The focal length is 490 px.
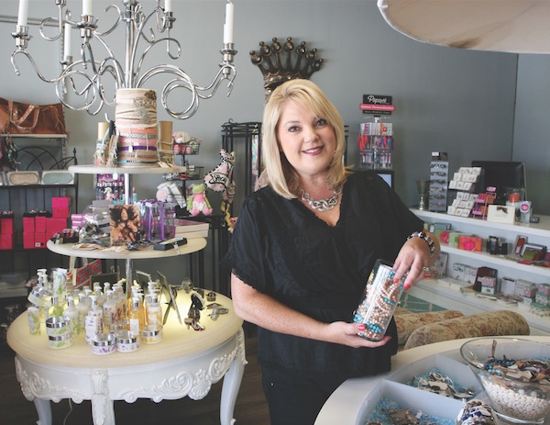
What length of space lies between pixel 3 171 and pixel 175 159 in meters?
1.46

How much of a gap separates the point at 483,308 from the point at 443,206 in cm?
124

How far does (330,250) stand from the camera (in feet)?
4.52

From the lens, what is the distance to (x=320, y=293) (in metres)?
1.38

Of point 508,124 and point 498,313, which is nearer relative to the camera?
point 498,313

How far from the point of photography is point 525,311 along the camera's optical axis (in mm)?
4055

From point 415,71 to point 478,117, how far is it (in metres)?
1.14

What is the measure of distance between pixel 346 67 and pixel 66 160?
3.04 m

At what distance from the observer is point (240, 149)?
191 inches

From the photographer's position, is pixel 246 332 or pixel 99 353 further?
pixel 246 332

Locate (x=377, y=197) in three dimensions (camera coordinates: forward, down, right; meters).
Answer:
(1.50, -0.04, 0.31)

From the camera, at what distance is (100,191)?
3832mm

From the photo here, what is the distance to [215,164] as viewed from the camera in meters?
4.73

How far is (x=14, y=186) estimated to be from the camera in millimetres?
3676

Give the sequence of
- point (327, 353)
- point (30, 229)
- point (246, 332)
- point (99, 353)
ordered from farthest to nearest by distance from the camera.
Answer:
point (246, 332), point (30, 229), point (99, 353), point (327, 353)

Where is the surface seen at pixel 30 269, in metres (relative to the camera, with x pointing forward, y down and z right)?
(4.07, 0.47, -2.01)

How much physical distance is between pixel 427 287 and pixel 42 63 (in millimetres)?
4090

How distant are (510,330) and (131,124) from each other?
2.09 m

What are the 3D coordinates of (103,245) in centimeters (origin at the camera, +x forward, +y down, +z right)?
(223, 15, -78)

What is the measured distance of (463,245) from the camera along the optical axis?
4781 mm

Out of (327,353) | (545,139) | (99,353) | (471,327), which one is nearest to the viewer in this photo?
(327,353)

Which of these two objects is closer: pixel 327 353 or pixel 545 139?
pixel 327 353

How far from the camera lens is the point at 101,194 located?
12.6 ft
